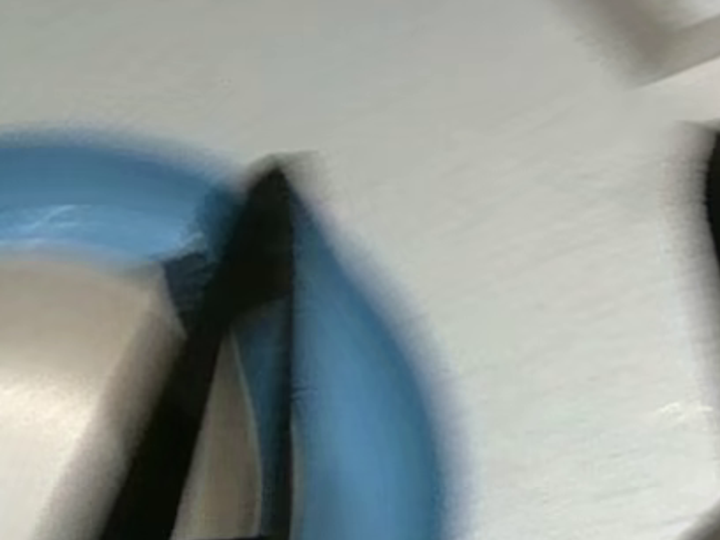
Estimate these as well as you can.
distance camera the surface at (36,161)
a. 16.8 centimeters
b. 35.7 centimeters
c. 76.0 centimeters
b.
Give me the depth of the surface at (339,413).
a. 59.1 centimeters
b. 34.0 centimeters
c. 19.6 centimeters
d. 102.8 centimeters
b.
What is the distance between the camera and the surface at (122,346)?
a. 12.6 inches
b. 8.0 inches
a.
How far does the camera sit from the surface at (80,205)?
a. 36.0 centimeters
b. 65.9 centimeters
a.
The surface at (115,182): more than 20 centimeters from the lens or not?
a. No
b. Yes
b.
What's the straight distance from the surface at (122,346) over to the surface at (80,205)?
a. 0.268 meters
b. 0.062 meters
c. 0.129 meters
b.
